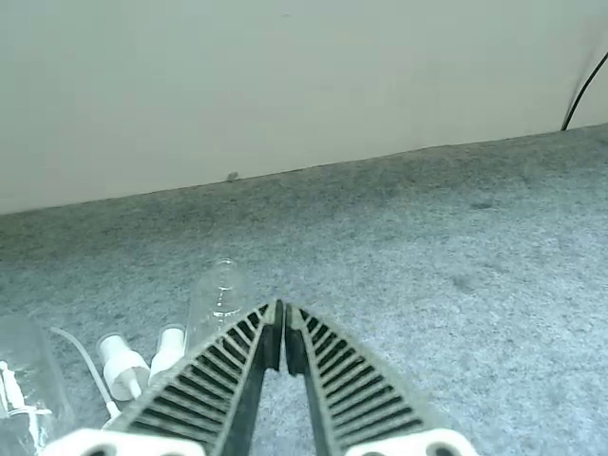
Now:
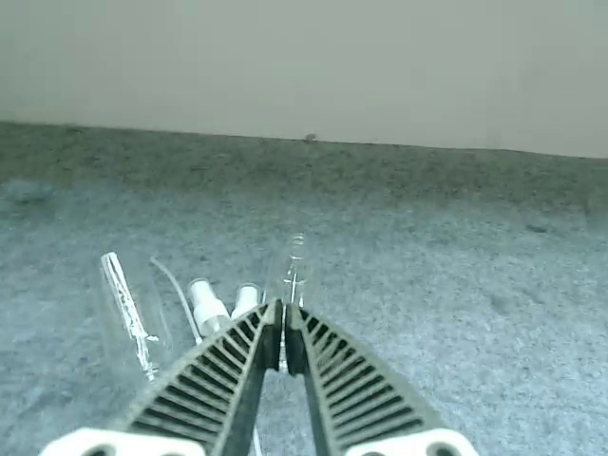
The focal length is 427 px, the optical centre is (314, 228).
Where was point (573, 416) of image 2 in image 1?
[578, 378]
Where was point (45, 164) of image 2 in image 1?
out of view
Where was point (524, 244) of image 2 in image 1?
[473, 222]
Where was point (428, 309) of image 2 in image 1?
[387, 306]
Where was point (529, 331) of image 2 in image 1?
[502, 301]
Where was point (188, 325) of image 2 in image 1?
[99, 393]
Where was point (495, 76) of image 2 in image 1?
[396, 73]
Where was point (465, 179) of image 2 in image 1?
[397, 178]
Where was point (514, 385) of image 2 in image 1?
[502, 362]
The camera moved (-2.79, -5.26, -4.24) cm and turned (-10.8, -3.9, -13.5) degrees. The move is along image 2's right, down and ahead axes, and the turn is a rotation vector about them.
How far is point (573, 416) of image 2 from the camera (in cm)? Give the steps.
Match in image 1: (578, 378)
Lens distortion: small
Corrected for the turn = (578, 378) rotated by (10.8, 3.9, 13.5) degrees = (569, 356)
Shift in y = 356 - 416 = -60 px
Pixels from centre = 356 - 228 = 128 px
Depth = (focal length * move down - pixels from centre * move ahead) / shift = (427 * (-5.26) - 128 * (-4.24)) / (-60) = (-2246.02 - (-542.72)) / (-60) = -1703.3 / (-60) = 28.4 cm
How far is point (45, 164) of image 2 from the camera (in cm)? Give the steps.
Match in image 1: out of view, so can't triangulate
Estimated depth ≈ 42.7 cm
